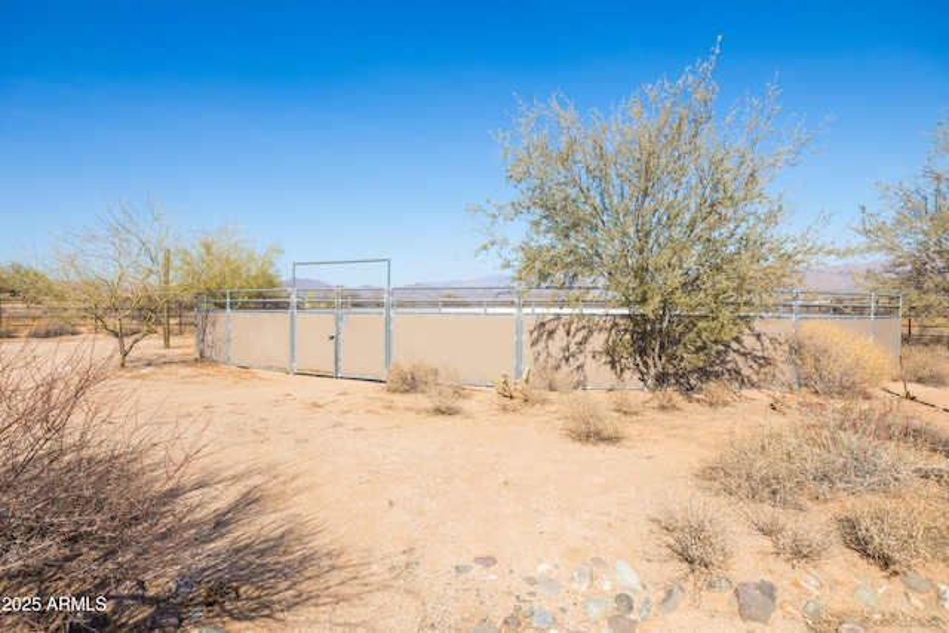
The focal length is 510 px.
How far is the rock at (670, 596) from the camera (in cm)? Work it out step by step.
Edges: (679, 583), (666, 613)
Actual size ≈ 22.5 cm
Size in the image = √((679 − 666)² + (613 − 583)²) = 33 px
Depth = focal length × actual size / size in the image = 510 × 22.5 / 33 = 347.7 cm
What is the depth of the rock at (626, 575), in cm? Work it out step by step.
Edges: (618, 559), (633, 592)
Actual size ≈ 26.7 cm
Size in the image = √((633 − 618)² + (592 − 559)²) = 36 px
Depth = focal length × actual size / size in the image = 510 × 26.7 / 36 = 378.2 cm
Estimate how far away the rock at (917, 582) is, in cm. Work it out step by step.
Edges: (901, 574), (930, 591)
Actual size ≈ 23.2 cm
Size in the image = √((930 − 901)² + (591 − 574)²) = 34 px
Depth = focal length × actual size / size in the image = 510 × 23.2 / 34 = 348.0 cm
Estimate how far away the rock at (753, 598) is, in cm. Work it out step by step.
Edges: (761, 579), (761, 622)
Actual size ≈ 29.4 cm
Size in the image = 622 − 579 = 43 px
Depth = focal length × actual size / size in the image = 510 × 29.4 / 43 = 348.7 cm
